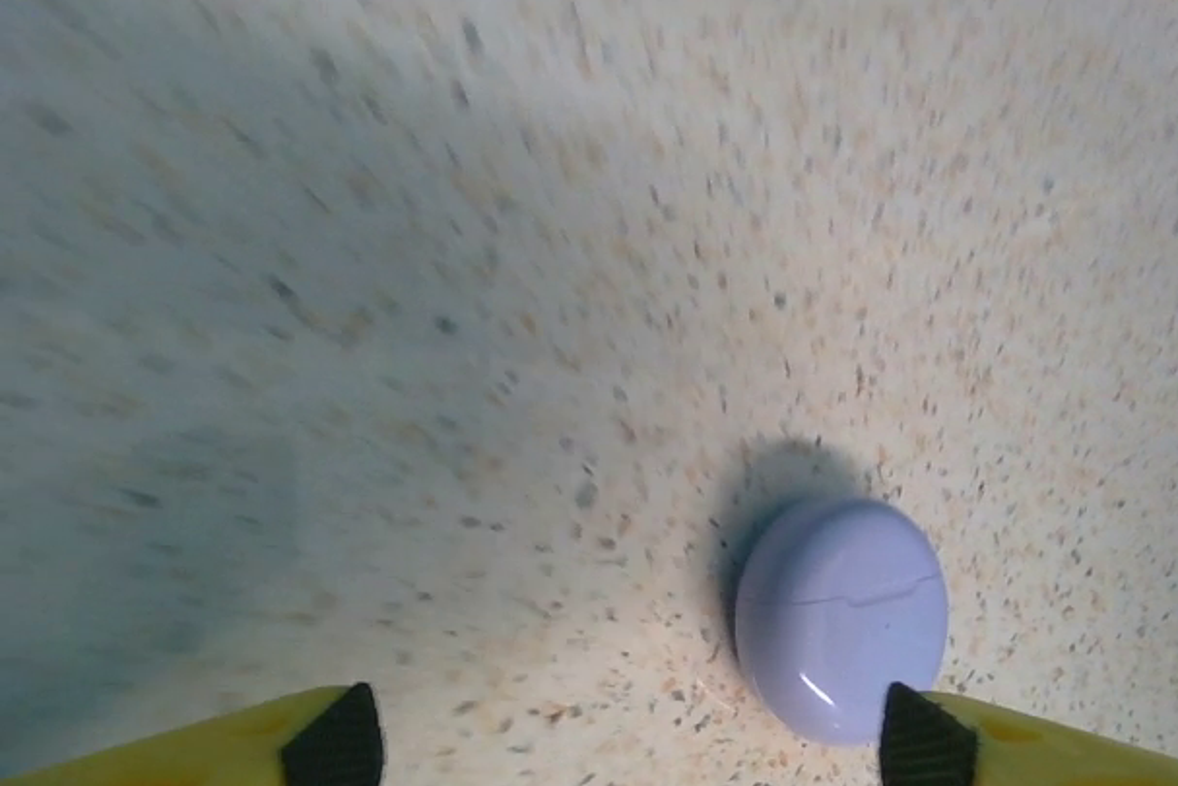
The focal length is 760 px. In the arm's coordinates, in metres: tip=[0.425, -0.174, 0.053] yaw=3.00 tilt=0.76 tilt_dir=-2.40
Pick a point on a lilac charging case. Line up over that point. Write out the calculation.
Lilac charging case: at (843, 598)
Going straight down, the gripper lands at: (505, 670)
Gap right in the picture ≈ 0.060 m
Gap up in the picture ≈ 0.012 m
Picture right, in the arm's axes = (cos(yaw), sin(yaw)) = (cos(3.00), sin(3.00)) = (-0.990, 0.141)
Picture up, in the arm's axes = (-sin(yaw), cos(yaw)) = (-0.141, -0.990)
Move = gap right * picture right + gap up * picture up = 0.060 * (-0.990, 0.141) + 0.012 * (-0.141, -0.990) = (-0.061, -0.003) m
Target = tip + move = (0.425, -0.174) + (-0.061, -0.003) = (0.364, -0.177) m
Distance to move = sqrt((-0.061)^2 + (-0.003)^2) = 0.061 m
Lined up before the move (within 0.02 m)? 0.061 >= 0.02, so no
